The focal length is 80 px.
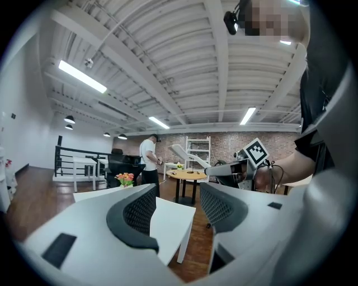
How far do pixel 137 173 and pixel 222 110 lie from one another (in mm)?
2958

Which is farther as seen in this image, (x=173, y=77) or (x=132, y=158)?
(x=173, y=77)

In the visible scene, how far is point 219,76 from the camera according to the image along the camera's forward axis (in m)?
1.426

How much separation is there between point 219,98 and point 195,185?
2.447 m

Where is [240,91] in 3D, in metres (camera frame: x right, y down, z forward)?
(1.734, -1.469, 1.862)

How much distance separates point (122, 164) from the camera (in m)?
1.131

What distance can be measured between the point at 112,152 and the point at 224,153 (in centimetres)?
422.4

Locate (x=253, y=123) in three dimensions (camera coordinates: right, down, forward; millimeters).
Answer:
(3350, -873, 3053)

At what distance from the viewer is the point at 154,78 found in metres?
1.716

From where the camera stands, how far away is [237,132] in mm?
3534

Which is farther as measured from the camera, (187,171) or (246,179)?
(187,171)

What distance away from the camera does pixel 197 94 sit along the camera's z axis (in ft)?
7.628

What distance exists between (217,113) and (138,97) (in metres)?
3.135

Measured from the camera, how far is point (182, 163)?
13.661 ft

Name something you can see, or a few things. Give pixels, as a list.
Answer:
- squeegee (187, 156)

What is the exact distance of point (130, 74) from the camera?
123.5 centimetres

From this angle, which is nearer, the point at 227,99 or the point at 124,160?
the point at 124,160

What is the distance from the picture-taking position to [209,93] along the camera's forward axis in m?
2.232
